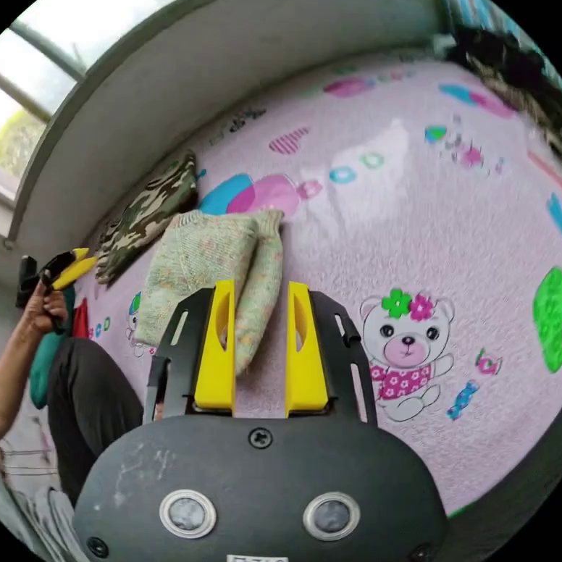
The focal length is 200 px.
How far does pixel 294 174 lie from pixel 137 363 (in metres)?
0.589

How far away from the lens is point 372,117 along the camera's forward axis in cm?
39.8

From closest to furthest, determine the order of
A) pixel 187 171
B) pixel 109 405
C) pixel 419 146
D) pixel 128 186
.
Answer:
pixel 109 405, pixel 419 146, pixel 187 171, pixel 128 186

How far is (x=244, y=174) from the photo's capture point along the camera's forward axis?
0.484m

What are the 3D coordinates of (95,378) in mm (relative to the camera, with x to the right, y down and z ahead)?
(-383, 208, 281)

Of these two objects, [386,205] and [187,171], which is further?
[187,171]

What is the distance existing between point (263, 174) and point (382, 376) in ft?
1.554

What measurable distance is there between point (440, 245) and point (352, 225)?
0.490ft

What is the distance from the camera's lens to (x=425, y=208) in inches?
11.25

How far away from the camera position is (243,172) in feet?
1.600

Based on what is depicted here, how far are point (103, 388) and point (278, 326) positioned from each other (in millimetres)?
393

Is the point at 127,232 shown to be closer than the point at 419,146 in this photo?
No

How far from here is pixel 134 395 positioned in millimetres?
360

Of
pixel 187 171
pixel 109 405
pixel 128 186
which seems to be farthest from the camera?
pixel 128 186

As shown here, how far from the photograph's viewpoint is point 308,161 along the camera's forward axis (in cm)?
41.6

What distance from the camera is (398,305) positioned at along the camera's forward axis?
0.254 m

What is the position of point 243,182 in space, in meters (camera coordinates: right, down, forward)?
(-0.091, -0.247, 0.471)

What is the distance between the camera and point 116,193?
81.2 cm

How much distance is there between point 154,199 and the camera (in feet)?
1.882

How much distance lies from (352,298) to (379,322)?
2.07 inches

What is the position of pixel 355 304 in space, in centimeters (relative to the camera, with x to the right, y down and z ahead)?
(10.6, 3.3, 27.9)

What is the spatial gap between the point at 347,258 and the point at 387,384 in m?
0.188

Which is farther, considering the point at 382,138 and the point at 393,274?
the point at 382,138
